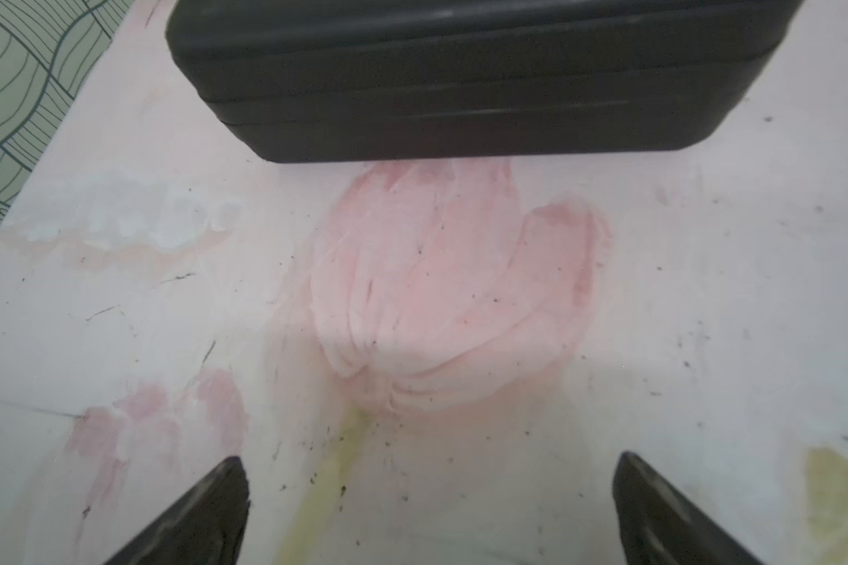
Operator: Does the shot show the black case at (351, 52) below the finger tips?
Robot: No.
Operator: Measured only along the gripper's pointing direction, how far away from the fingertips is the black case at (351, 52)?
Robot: Still 2.4 in.
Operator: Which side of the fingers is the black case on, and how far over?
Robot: Best guess: 0.9 in to the left.
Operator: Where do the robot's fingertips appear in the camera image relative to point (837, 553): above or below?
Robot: The robot's fingertips appear above point (837, 553) in the camera image.
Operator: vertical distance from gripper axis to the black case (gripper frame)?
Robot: 3.6 in up relative to the gripper axis.
